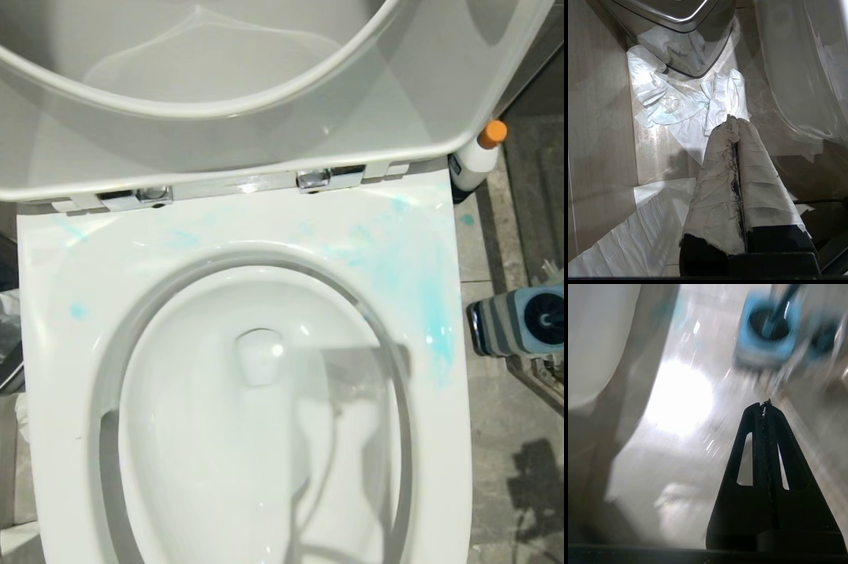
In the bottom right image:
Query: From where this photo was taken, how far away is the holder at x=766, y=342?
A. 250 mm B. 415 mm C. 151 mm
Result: B
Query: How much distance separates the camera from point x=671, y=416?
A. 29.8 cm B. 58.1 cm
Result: B
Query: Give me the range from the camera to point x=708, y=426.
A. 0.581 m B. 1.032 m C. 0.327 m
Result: A
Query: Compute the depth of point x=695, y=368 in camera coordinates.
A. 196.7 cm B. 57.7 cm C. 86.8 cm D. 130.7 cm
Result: B
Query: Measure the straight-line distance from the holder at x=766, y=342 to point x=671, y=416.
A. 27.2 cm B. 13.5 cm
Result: A
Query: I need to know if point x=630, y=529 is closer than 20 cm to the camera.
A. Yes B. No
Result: B
